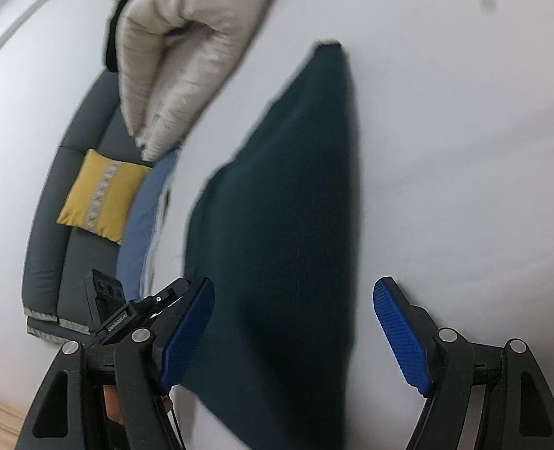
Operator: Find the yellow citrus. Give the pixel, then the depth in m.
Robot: I can't tell, because I don't see any yellow citrus.
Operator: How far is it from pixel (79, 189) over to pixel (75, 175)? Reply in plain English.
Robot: 0.22m or so.
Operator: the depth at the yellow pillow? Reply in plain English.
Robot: It's 1.20m away.
